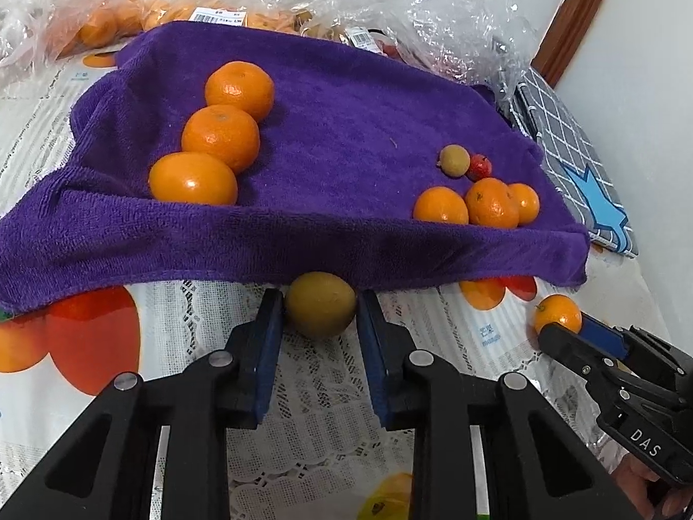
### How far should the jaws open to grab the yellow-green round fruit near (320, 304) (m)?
about 0.026 m

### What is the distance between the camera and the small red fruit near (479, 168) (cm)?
about 22.7 cm

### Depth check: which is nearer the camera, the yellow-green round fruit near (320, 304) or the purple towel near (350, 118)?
the yellow-green round fruit

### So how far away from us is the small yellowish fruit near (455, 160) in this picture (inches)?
about 8.6 in

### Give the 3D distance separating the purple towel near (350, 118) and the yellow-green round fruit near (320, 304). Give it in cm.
about 16.6 cm

